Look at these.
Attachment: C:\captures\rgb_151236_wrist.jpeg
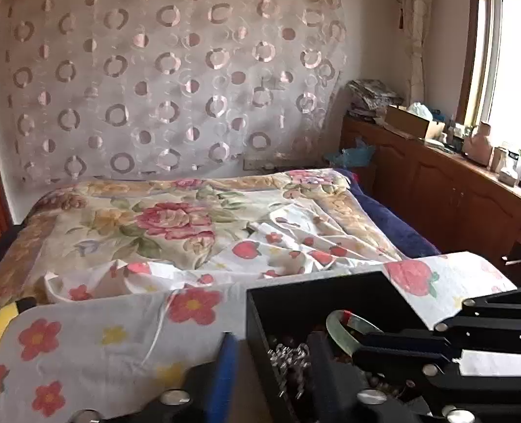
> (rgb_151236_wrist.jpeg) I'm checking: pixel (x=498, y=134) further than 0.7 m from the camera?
yep
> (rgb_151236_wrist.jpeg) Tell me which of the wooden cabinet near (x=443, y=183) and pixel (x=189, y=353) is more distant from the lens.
the wooden cabinet near (x=443, y=183)
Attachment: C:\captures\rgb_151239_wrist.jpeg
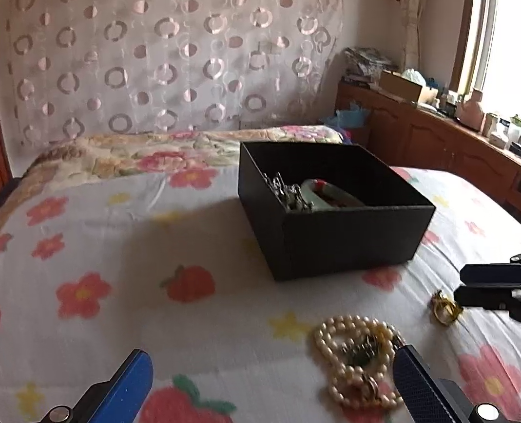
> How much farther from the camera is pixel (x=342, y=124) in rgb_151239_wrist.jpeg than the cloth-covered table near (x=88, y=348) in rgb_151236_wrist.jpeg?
1.602 m
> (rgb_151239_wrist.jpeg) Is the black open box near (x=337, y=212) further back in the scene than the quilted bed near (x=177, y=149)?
nope
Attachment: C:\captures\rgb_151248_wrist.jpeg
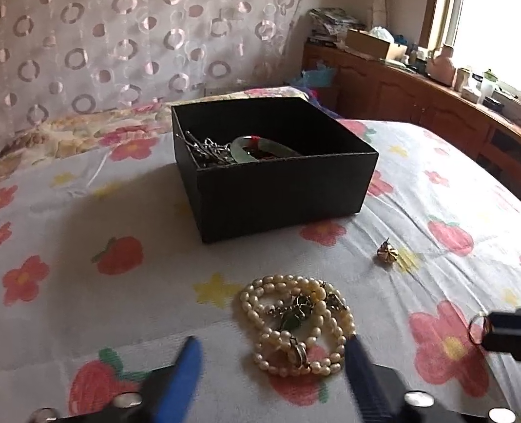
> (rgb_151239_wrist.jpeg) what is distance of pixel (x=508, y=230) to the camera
~0.317 m
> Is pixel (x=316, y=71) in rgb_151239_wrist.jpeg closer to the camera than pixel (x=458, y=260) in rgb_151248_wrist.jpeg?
nope
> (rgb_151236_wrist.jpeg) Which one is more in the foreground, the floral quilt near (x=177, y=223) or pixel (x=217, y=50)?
the floral quilt near (x=177, y=223)
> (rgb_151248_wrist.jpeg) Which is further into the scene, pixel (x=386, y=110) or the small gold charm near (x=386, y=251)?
pixel (x=386, y=110)
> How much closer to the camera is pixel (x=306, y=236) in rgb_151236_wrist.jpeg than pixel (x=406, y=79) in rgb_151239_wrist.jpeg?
0.662 m
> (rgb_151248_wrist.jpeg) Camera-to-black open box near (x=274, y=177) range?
~0.181 m
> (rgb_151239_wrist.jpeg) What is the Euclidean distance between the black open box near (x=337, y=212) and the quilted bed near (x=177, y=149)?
~1.079 m
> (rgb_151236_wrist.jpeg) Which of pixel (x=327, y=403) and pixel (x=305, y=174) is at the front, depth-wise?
pixel (x=327, y=403)
